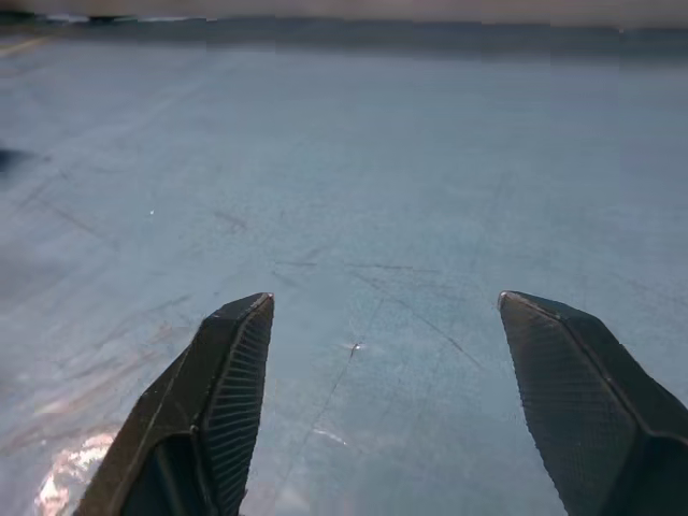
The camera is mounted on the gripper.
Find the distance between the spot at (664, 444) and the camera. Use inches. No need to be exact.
2 inches.
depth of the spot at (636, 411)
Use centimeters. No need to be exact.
6 centimeters.
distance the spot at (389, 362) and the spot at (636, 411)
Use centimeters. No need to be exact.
11 centimeters.
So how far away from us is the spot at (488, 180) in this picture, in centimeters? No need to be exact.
26 centimeters.
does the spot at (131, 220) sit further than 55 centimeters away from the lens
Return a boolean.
False
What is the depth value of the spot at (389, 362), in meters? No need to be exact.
0.17 meters.
